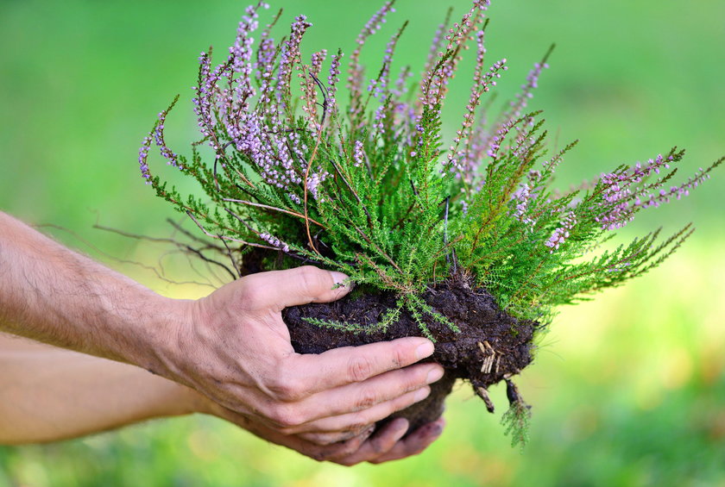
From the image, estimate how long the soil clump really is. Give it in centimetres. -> 15.8
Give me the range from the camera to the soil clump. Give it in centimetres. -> 61.7
